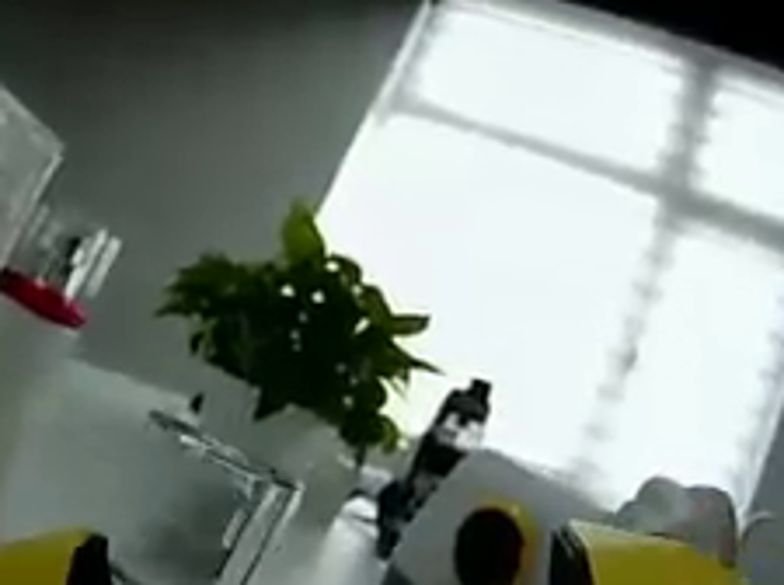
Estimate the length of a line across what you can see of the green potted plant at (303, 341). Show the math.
Real span ≈ 22.3 cm
Endpoints: (251, 399), (364, 276)
Apparent span = √((364 - 251)² + (399 - 276)²) = 167 px
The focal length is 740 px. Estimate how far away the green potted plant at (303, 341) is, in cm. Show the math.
Depth = focal length × real span / apparent span = 740 × 22.3 / 167 = 98.8 cm
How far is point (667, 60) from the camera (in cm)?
258.5
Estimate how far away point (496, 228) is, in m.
2.431
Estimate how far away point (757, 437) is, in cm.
200.1
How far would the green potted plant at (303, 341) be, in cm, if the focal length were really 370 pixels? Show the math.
Depth = focal length × real span / apparent span = 370 × 22.3 / 167 = 49.4 cm
